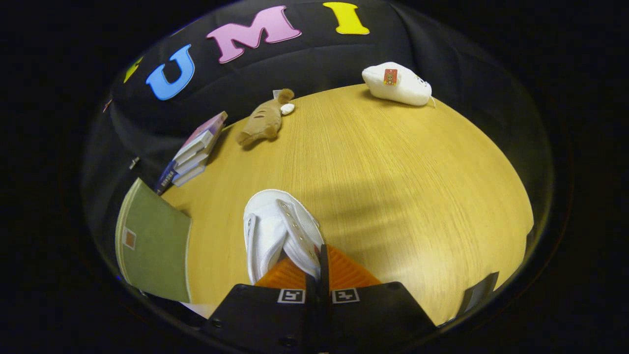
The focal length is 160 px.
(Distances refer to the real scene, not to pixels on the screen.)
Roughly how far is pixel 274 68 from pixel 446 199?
0.720m

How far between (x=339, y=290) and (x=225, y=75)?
80.9 cm

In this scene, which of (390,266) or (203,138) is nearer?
(390,266)

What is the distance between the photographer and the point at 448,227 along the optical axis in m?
0.136

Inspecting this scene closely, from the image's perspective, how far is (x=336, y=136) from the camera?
309 mm

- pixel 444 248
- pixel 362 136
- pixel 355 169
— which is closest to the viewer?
pixel 444 248

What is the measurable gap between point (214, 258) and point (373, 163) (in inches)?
12.54

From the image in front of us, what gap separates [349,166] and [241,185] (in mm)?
212

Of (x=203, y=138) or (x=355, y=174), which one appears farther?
(x=203, y=138)

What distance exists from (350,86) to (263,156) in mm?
474

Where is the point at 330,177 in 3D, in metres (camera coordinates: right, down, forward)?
(0.017, -0.010, 0.244)

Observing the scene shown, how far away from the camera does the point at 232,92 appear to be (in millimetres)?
523

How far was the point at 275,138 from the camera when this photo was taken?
1.240 feet

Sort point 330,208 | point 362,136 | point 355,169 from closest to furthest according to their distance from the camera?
point 330,208 < point 355,169 < point 362,136

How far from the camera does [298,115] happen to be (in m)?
0.440

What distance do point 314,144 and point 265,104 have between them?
0.268 metres

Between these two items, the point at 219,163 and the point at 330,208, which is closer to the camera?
the point at 330,208

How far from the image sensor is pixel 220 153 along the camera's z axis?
17.58 inches

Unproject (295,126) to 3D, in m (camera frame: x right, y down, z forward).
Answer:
(-0.061, -0.170, 0.392)

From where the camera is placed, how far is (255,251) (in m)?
0.116

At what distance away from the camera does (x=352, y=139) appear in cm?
28.9

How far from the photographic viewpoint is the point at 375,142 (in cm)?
26.5

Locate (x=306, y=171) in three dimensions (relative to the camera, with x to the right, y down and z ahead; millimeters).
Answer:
(-21, -23, 268)
